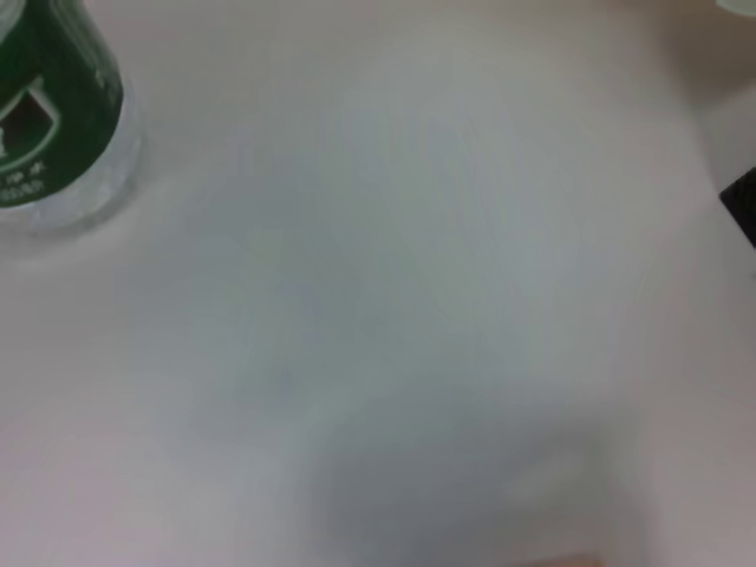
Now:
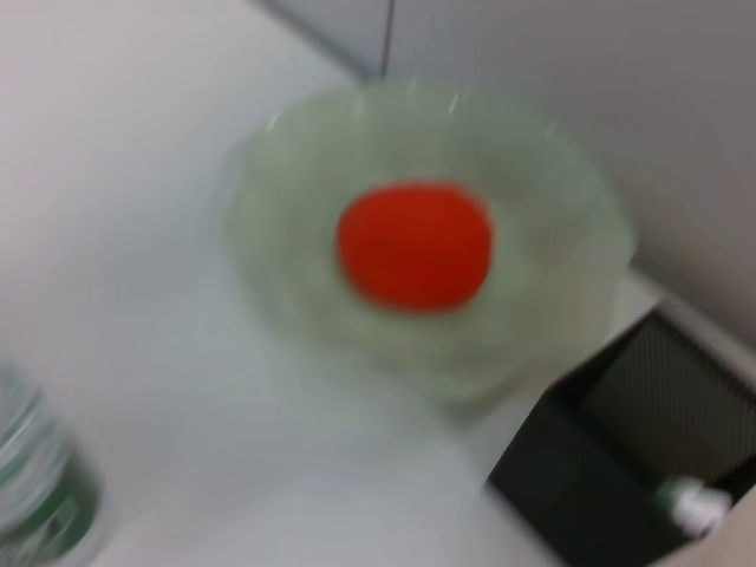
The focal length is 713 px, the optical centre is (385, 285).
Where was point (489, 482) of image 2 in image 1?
[734, 190]
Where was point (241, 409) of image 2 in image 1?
[352, 23]
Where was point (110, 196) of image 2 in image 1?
out of view
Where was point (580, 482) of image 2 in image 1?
out of view
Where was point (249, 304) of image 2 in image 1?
out of view
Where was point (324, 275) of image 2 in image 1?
out of view
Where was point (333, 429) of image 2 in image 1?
[493, 75]
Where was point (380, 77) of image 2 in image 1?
out of view
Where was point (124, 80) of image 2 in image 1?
out of view
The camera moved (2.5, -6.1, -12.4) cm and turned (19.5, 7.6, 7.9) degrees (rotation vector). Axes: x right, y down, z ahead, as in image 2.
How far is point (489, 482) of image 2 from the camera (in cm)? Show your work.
In image 1: (734, 190)
Lens distortion: small
Corrected for the turn = (734, 190) rotated by (-19.5, -7.6, -7.9) degrees = (625, 395)
Parallax in x = 625 - 489 = 136 px
Pixels from centre = 625 - 385 = 240 px
Depth = (focal length · move right - pixels from centre · move ahead) / parallax = (713 · 2.5 - 240 · (-12.4)) / 136 = (1782.5 - (-2976)) / 136 = 4758.5 / 136 = 35.0 cm
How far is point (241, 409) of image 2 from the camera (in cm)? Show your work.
In image 1: (352, 23)
Lens distortion: small
Corrected for the turn = (352, 23) rotated by (-19.5, -7.6, -7.9) degrees = (242, 287)
Parallax in y = 287 - 409 = -122 px
Pixels from centre = 287 - 285 = 2 px
Depth = (focal length · move down - pixels from centre · move ahead) / parallax = (713 · (-6.1) - 2 · (-12.4)) / (-122) = (-4349.3 - (-24.8)) / (-122) = -4324.5 / (-122) = 35.4 cm
